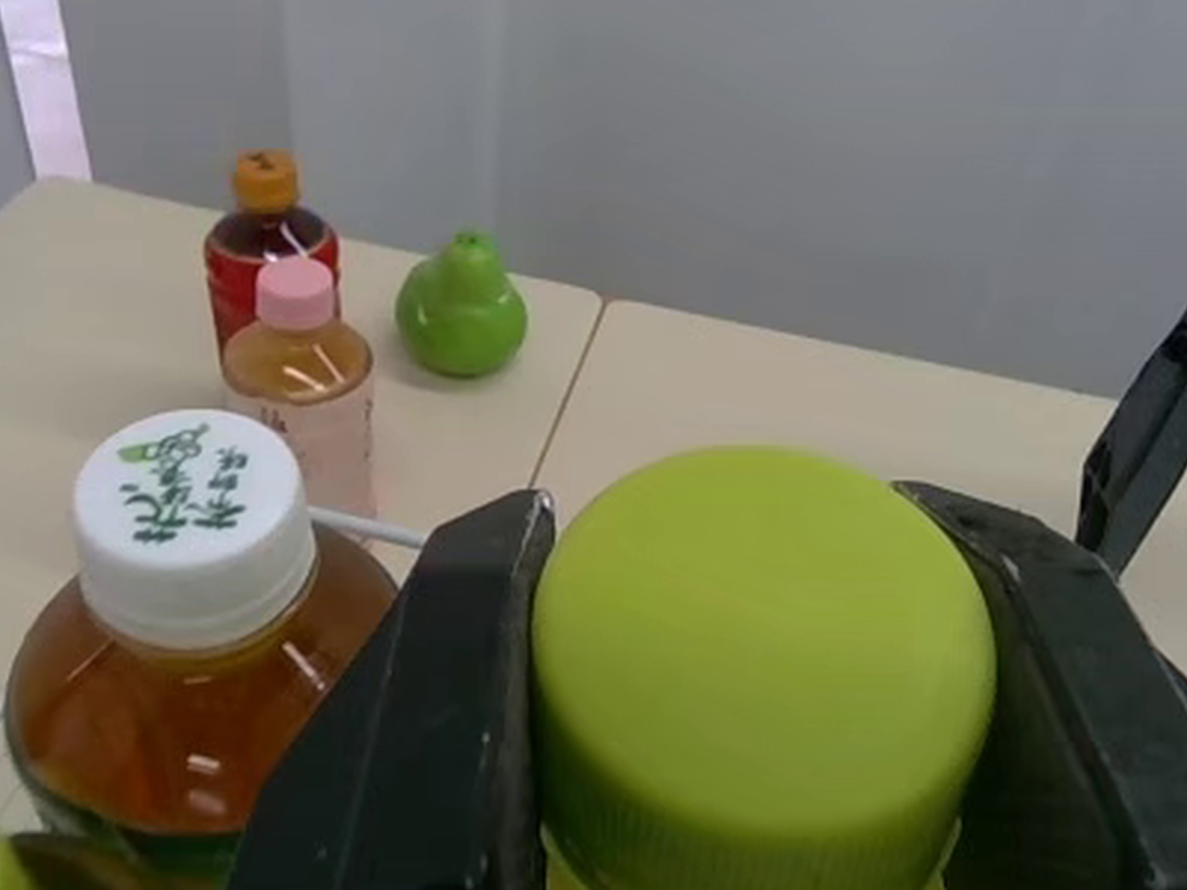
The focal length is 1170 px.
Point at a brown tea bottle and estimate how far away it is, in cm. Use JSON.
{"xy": [298, 372], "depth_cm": 46.0}
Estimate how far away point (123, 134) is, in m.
0.932
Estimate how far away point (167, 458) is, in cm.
16.0
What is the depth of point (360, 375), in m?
0.475
